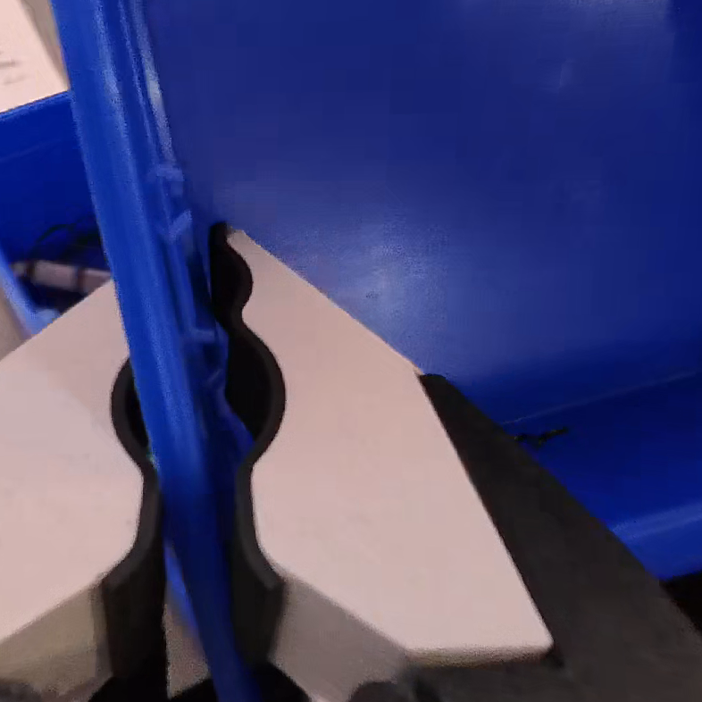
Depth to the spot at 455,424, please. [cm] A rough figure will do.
9 cm
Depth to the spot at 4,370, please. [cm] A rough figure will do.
9 cm
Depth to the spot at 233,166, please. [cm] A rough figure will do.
16 cm
